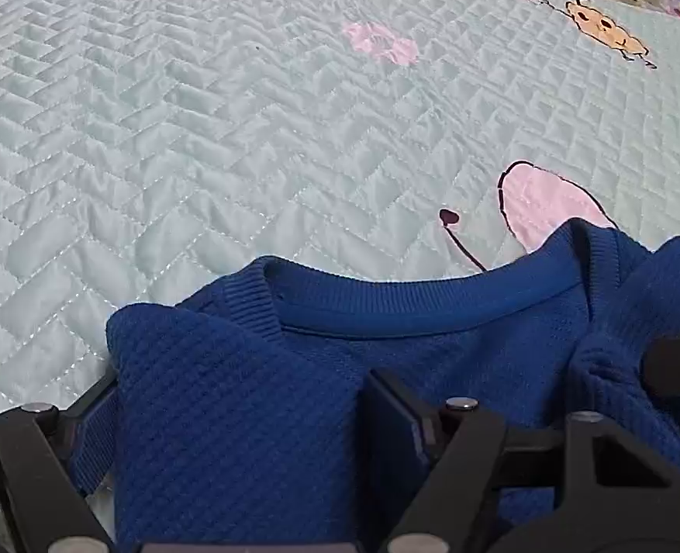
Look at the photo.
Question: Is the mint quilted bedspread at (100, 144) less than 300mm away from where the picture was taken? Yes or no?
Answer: yes

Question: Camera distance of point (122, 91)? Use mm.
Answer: 252mm

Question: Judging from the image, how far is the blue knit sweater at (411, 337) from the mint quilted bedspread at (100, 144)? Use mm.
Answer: 149mm

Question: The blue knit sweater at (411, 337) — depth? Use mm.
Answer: 177mm

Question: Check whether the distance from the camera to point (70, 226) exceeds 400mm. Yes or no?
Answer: no

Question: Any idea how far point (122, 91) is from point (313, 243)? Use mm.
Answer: 130mm

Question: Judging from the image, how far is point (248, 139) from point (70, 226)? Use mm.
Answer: 88mm

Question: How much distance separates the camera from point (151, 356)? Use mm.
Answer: 132mm

